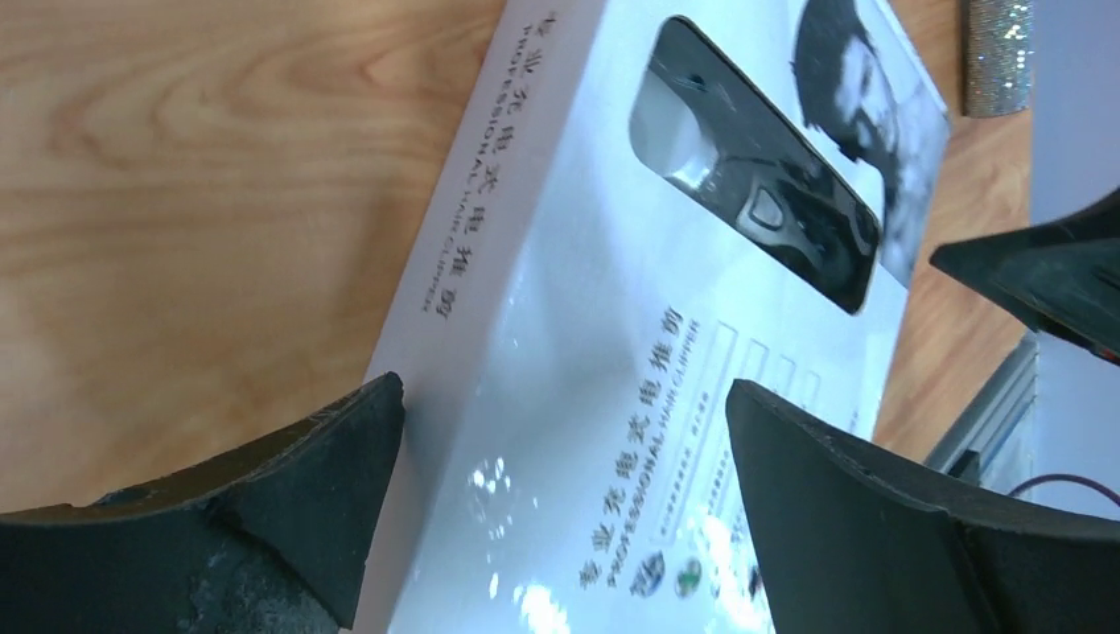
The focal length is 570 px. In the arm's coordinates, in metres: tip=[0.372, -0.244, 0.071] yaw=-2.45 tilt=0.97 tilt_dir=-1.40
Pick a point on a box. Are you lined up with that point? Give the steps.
Box: at (666, 243)
Going straight down, the gripper lands at: (556, 387)
Error right in the picture ≈ 0.037 m
Error up in the picture ≈ 0.040 m
Picture right, in the arm's axes = (cos(yaw), sin(yaw)) = (cos(-2.45), sin(-2.45)) = (-0.770, -0.638)
Picture up, in the arm's axes = (-sin(yaw), cos(yaw)) = (0.638, -0.770)
Move = error right × picture right + error up × picture up = 0.037 × (-0.770, -0.638) + 0.040 × (0.638, -0.770) = (-0.003, -0.054) m
Goal = tip + move = (0.372, -0.244) + (-0.003, -0.054) = (0.369, -0.298) m
Distance to move = √((-0.003)² + (-0.054)²) = 0.054 m
Lined up (within 0.02 m)? 0.054 ≥ 0.02, so no
